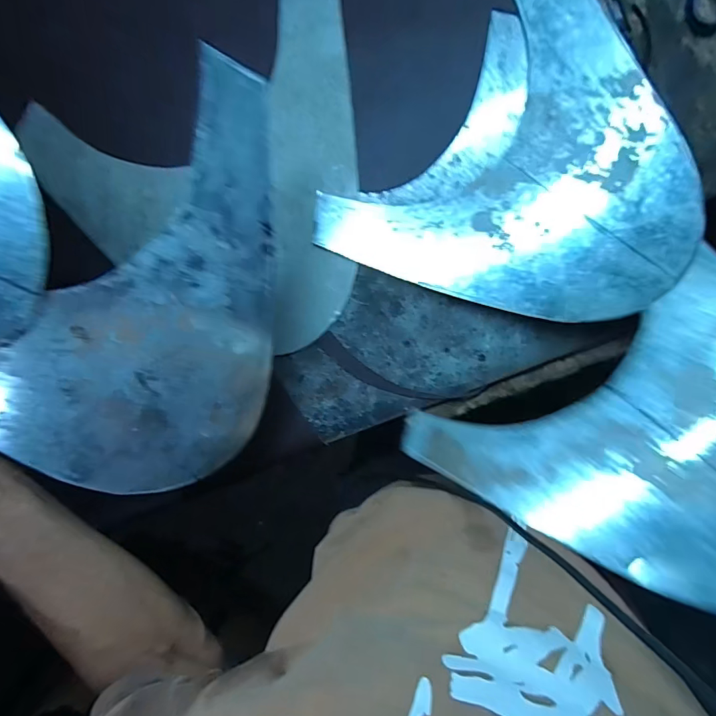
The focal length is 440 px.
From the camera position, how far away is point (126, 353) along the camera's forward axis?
0.333 metres

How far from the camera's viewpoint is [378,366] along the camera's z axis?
1.521ft

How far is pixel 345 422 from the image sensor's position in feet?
1.531

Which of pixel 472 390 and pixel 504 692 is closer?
pixel 504 692

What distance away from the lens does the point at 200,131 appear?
314mm

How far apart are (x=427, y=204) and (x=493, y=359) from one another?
0.167 meters

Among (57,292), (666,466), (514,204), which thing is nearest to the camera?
(57,292)

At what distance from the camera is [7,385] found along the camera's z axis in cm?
31.3

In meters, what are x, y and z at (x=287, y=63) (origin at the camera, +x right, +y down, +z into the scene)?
(-0.066, -0.279, 0.446)

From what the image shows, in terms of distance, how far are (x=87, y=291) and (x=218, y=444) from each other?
0.525 feet

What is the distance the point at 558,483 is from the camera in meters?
0.361

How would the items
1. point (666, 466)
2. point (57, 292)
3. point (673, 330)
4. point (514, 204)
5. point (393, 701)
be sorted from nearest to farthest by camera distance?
point (393, 701)
point (57, 292)
point (666, 466)
point (673, 330)
point (514, 204)

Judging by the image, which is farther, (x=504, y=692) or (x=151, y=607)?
(x=151, y=607)

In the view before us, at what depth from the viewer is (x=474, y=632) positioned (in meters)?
0.247

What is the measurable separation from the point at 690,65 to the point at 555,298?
0.922 ft

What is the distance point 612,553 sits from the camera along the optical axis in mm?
327

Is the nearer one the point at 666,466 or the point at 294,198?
the point at 666,466

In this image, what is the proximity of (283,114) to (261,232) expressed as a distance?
166mm

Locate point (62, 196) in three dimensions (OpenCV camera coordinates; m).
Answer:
(-0.291, -0.157, 0.456)

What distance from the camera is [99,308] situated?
1.026 feet

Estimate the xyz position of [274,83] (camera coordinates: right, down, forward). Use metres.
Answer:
(-0.079, -0.261, 0.447)

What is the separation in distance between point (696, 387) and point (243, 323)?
1.229 feet

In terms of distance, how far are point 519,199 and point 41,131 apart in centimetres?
46.3
